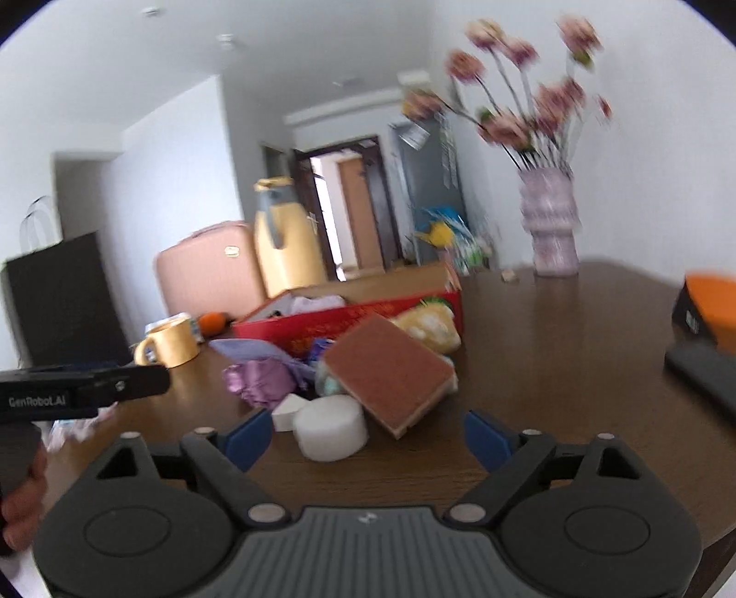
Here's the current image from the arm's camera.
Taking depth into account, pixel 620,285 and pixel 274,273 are 70.7 centimeters apart.
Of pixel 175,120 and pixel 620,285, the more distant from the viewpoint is pixel 175,120.
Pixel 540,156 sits 60.1 centimeters from the camera.
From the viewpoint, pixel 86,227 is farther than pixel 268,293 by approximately 221.0 centimeters.
